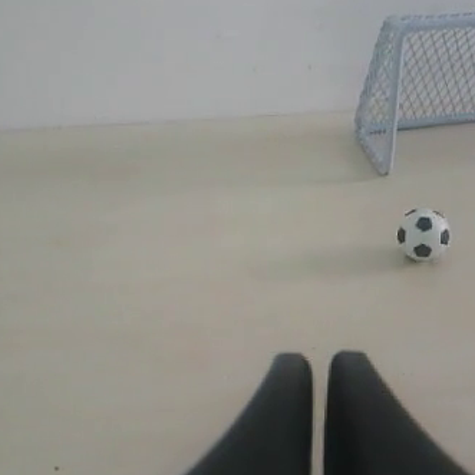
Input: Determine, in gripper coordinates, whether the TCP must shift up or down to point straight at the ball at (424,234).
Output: The gripper should go down.
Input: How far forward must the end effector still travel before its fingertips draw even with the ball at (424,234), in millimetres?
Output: Close to 349 millimetres.
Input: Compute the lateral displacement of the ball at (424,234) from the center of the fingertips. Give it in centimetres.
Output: 6.7 centimetres to the right, approximately.
